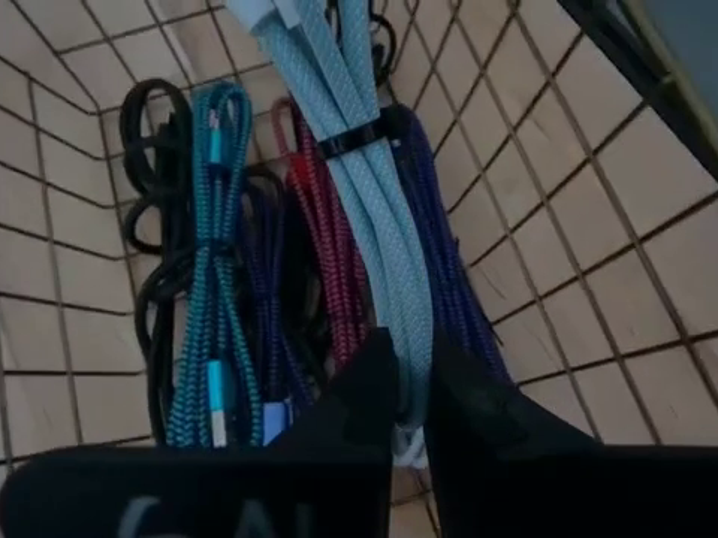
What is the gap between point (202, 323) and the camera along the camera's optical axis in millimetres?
173

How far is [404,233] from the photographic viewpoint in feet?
0.296

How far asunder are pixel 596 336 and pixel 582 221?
0.185ft

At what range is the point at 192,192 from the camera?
0.729 ft

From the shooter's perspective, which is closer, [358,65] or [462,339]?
[358,65]

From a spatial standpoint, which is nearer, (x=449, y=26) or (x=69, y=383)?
(x=69, y=383)

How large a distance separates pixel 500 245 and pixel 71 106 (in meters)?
0.245

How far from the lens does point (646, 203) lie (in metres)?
0.234

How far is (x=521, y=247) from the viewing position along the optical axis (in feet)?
0.759

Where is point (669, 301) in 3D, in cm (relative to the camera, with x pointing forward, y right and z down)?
(22.0, 14.4, 1.5)

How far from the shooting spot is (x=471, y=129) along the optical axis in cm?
25.2

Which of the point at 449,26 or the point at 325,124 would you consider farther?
the point at 449,26

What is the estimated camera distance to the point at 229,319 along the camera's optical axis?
7.01 inches

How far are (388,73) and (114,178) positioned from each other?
15.6 centimetres

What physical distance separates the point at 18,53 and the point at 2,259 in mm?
129

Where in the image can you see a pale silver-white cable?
[373, 211]

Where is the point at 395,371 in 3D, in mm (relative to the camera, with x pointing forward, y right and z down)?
(85, 6, 18)

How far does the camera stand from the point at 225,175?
0.670 feet
